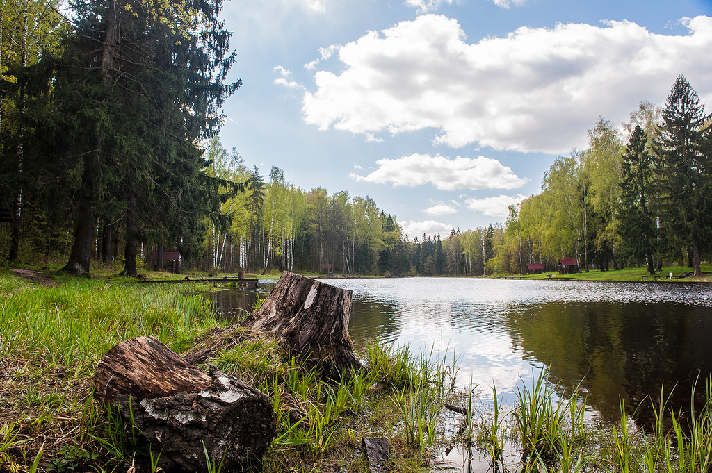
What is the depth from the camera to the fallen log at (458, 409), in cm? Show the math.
Opposite edges: (444, 404), (469, 413)
Physical span across the view ≈ 29.9 cm
Apparent span = √((469 - 444)² + (413 - 404)²) = 27 px
Focal length ≈ 340 px
Distance = focal length × physical span / apparent span = 340 × 29.9 / 27 = 376.5 cm
